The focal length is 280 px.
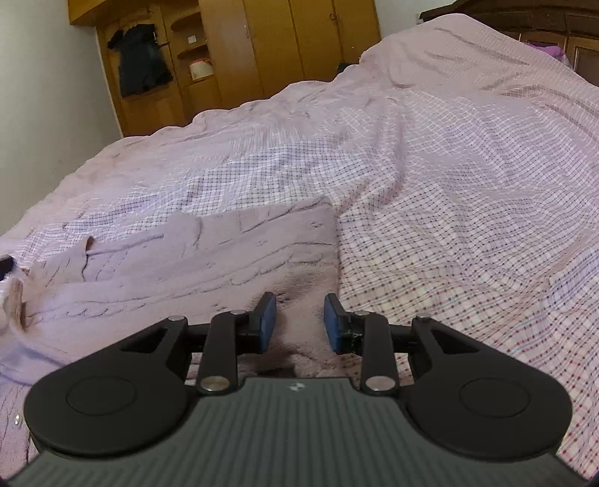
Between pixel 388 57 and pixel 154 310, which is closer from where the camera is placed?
pixel 154 310

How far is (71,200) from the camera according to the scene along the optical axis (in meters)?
0.588

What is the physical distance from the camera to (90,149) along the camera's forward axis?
259.3cm

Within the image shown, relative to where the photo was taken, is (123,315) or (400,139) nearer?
(123,315)

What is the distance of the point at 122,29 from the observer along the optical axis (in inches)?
95.34

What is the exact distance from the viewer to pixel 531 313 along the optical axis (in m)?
0.136

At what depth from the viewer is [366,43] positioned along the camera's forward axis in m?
2.378

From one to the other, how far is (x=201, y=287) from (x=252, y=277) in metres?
0.045

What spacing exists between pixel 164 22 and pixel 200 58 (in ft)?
2.752

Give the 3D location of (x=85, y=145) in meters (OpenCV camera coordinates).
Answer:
(-2.532, -1.113, 2.508)

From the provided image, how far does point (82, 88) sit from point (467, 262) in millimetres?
3992

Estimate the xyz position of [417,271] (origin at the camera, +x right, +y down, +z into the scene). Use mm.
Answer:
(94, 25, 204)

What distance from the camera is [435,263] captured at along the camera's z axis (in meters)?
0.208

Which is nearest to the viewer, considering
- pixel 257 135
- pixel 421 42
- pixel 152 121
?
pixel 257 135

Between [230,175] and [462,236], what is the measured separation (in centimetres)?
32.1

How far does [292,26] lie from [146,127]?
7.818 ft

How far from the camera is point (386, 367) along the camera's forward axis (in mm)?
67

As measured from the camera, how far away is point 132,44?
2.485 meters

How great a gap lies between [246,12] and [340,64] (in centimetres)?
112.2

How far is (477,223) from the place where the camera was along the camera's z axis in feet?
0.773

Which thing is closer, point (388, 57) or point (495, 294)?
point (495, 294)

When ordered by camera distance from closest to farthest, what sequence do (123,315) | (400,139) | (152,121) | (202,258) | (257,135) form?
(123,315) < (202,258) < (400,139) < (257,135) < (152,121)

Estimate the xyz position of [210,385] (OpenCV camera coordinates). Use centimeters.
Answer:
(-2.1, 3.5, 5.9)
